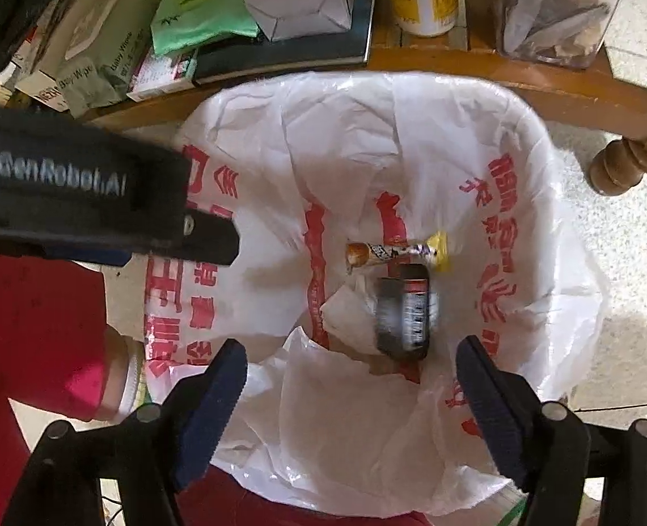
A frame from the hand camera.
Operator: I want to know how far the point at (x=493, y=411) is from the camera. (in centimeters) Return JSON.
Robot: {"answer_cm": 7.9}
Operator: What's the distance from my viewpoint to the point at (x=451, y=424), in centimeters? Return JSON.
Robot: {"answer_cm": 19.3}
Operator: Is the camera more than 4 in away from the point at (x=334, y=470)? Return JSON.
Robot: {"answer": true}
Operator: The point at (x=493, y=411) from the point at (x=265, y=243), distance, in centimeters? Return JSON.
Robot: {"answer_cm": 25.3}
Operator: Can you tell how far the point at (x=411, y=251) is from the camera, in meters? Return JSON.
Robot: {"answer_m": 0.342}
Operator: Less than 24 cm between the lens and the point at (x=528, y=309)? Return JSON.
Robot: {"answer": true}
